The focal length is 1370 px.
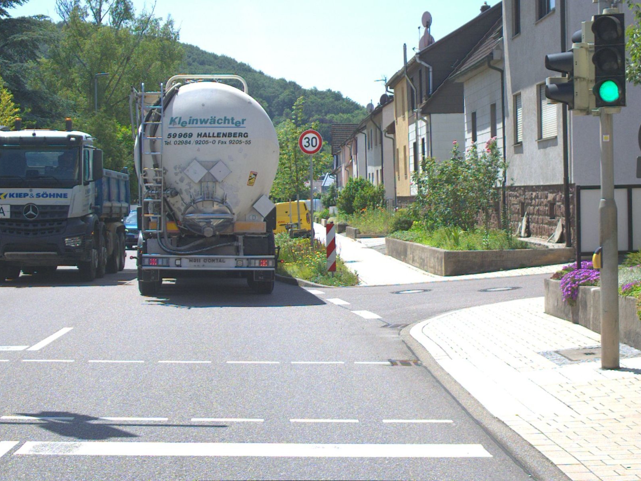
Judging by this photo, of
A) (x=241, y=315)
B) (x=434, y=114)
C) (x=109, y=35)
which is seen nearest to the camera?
(x=241, y=315)

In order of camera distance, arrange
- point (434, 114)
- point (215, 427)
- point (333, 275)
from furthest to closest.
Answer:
point (434, 114) > point (333, 275) > point (215, 427)

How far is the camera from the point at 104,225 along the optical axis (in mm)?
31189

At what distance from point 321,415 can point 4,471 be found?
10.3ft

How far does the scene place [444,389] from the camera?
40.0 feet

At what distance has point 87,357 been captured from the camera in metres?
14.5

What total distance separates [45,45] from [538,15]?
43102mm

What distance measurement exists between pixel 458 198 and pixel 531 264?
3959 mm

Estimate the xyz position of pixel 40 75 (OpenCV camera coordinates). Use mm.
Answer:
(-14287, -8359, 69756)

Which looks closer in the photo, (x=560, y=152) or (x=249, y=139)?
(x=249, y=139)

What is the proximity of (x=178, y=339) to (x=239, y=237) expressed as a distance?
7.21m

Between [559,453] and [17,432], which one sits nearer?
[559,453]

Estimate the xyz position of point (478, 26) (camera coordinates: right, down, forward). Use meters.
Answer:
(6.30, -8.46, 54.82)

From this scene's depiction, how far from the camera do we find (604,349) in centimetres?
1397

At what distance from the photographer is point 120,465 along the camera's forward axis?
8295 mm

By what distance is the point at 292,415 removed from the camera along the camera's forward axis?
1057 cm

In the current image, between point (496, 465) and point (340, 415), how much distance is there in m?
2.32

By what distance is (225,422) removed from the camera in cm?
1012

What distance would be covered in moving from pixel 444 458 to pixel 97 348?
7.40 metres

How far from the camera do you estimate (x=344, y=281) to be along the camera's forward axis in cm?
2856

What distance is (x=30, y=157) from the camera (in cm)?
3084

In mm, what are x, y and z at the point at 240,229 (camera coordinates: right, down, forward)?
(-1369, -192, 23565)

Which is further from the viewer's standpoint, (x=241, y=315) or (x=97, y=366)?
(x=241, y=315)
